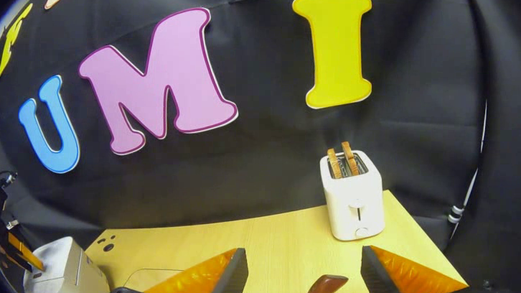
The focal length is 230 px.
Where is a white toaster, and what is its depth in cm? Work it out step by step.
Pixel: (352, 191)
Edges: (326, 200), (381, 189)
Size in the image = √((381 − 326)² + (200 − 189)²) = 56 px
Actual size ≈ 11.6 cm
Distance from the camera = focal length × actual size ÷ size in the image = 230 × 11.6 ÷ 56 = 47.6 cm
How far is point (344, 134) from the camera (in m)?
0.579
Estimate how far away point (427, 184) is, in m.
0.603
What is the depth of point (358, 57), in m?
0.470
